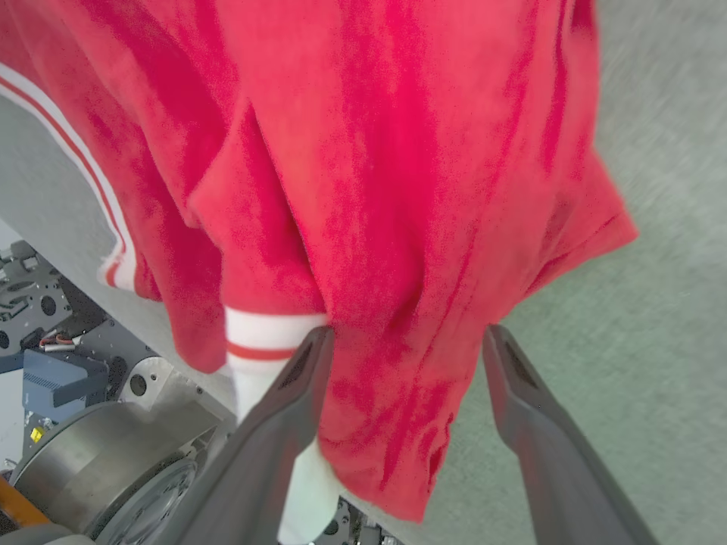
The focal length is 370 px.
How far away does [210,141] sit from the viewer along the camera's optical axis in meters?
0.130

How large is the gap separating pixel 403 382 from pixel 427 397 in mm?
13

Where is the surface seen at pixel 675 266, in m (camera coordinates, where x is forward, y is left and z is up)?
(0.133, -0.121, 0.002)

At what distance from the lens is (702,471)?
0.142 metres

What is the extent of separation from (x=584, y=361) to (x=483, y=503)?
0.090m

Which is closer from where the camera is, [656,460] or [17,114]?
[656,460]

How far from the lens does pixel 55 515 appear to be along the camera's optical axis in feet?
1.022

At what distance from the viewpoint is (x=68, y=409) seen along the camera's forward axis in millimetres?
449

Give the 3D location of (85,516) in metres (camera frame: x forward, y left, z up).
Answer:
(0.312, 0.228, -0.200)

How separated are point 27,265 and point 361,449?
56.8 centimetres

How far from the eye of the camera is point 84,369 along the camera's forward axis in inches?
17.97

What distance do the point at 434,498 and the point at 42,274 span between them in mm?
561

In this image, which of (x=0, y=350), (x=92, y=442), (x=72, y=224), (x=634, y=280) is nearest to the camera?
(x=634, y=280)

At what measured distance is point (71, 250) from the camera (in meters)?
0.228

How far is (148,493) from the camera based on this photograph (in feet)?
1.118

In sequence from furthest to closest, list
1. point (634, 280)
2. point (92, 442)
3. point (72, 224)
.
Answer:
point (92, 442) > point (72, 224) > point (634, 280)

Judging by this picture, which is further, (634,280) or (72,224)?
(72,224)

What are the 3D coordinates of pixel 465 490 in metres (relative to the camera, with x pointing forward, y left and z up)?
(0.181, -0.051, -0.109)

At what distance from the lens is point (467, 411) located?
0.564 feet

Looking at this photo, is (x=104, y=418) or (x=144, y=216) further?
(x=104, y=418)

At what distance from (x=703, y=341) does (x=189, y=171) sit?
203 millimetres

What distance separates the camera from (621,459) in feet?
0.499

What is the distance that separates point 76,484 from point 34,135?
28.3 cm
